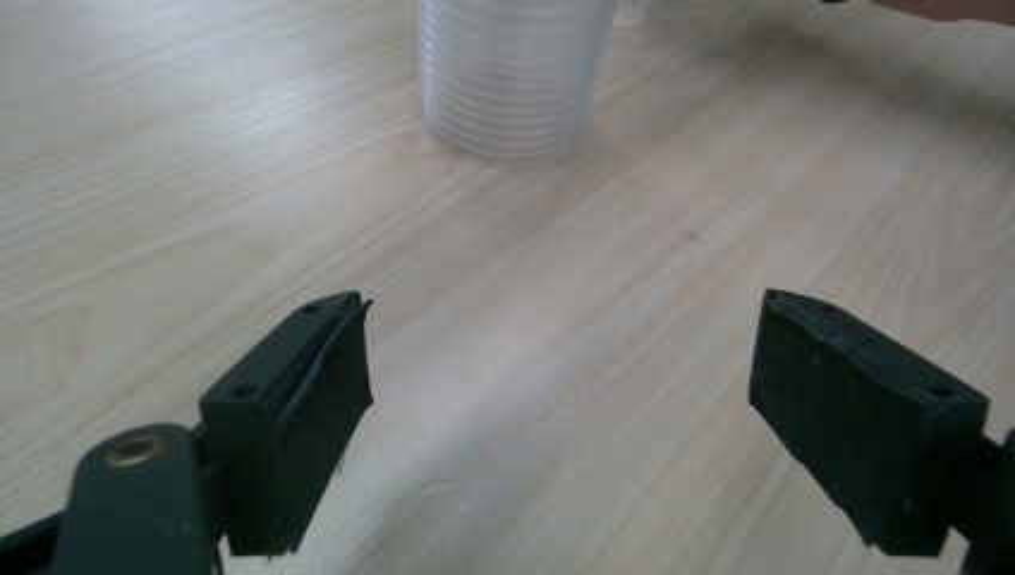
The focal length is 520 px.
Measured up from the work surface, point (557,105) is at 2.7 cm.
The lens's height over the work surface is 14.0 cm.
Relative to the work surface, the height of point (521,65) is 4.4 cm.
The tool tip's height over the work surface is 4.5 cm.
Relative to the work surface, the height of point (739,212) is 0.0 cm.
